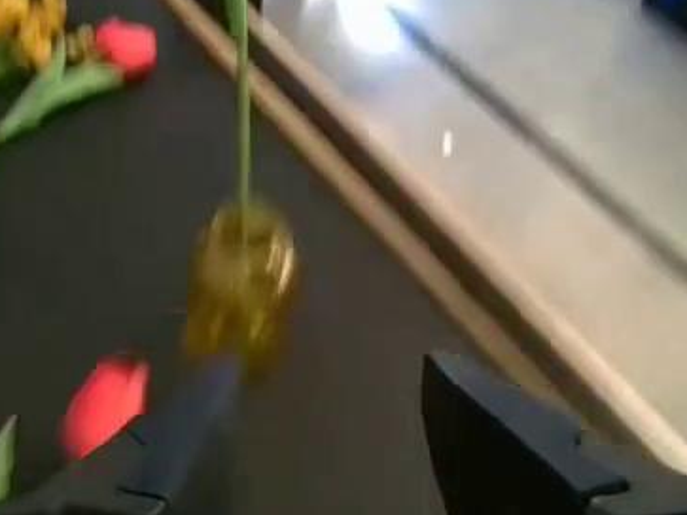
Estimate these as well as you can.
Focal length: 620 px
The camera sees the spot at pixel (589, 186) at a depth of one hundred eighty-nine centimetres.
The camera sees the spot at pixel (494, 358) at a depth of forty centimetres.
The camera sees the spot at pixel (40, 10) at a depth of forty-six centimetres.
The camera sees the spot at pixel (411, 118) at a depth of one hundred seventy-eight centimetres.
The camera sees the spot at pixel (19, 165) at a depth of forty-one centimetres.
